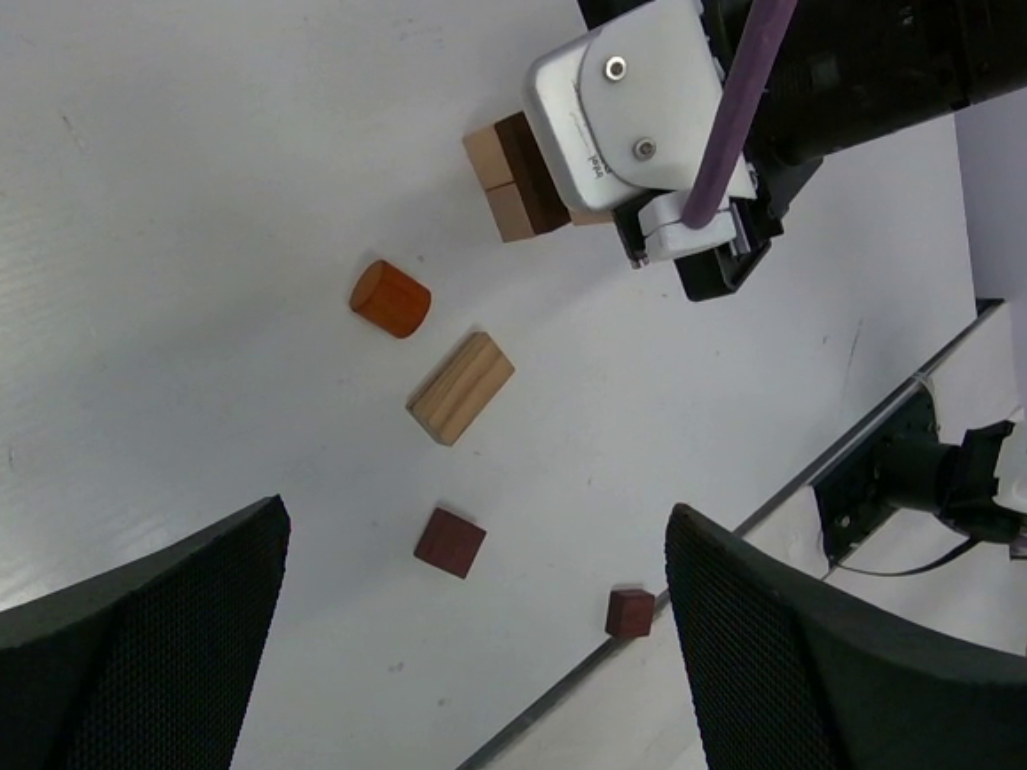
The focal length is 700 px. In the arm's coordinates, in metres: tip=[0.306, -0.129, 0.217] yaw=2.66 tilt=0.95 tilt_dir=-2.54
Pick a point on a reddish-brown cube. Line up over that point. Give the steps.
Reddish-brown cube: at (449, 545)
Where the gripper would land: (244, 435)
Gap right in the image ≈ 0.106 m
Gap up in the image ≈ -0.064 m
Image right, in the arm's axes = (cos(yaw), sin(yaw)) = (cos(2.66), sin(2.66)) = (-0.886, 0.463)
Image up, in the arm's axes = (-sin(yaw), cos(yaw)) = (-0.463, -0.886)
Move = gap right · image right + gap up · image up = 0.106 · (-0.886, 0.463) + (-0.064) · (-0.463, -0.886) = (-0.064, 0.106) m
Target = tip + move = (0.306, -0.129) + (-0.064, 0.106) = (0.242, -0.023) m
Distance to move = √((-0.064)² + 0.106²) = 0.124 m
Lined up before the move (within 0.02 m)? 0.124 ≥ 0.02, so no
